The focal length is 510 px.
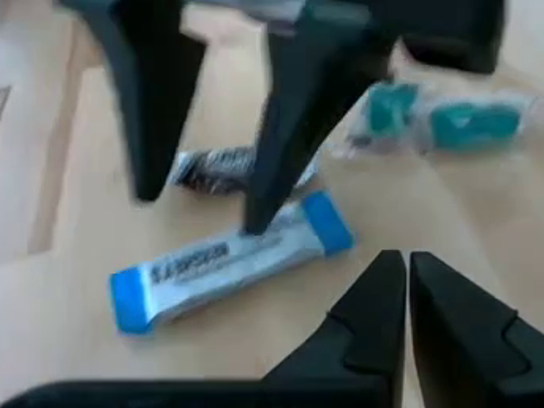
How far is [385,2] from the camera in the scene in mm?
143

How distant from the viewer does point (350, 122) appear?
26.6 cm

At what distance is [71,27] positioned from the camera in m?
0.399

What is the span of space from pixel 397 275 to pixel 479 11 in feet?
0.276

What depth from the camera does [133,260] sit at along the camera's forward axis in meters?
0.233

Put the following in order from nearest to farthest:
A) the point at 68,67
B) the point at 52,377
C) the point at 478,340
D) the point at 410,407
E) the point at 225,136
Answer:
the point at 478,340, the point at 410,407, the point at 52,377, the point at 225,136, the point at 68,67

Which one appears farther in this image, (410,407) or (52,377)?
(52,377)

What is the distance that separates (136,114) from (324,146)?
0.314ft

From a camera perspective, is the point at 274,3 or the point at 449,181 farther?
the point at 449,181

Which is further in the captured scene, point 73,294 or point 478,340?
point 73,294

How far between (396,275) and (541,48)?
259mm

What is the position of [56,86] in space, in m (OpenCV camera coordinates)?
(-0.133, -0.074, 0.345)

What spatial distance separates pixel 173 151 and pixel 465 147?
0.441ft

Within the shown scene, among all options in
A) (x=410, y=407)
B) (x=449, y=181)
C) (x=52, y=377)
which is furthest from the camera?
(x=449, y=181)

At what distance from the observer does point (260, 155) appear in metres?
0.178

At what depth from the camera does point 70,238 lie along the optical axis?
250 millimetres

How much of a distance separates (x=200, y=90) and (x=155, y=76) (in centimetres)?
11.1

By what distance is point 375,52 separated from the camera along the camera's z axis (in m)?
0.165

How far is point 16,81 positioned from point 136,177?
7.92 inches

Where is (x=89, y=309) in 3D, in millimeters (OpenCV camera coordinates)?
(-71, 41, 220)

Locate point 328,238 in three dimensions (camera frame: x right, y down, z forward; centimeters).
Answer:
(2.3, 1.4, 20.8)

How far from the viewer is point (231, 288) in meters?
0.203

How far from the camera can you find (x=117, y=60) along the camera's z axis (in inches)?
7.66
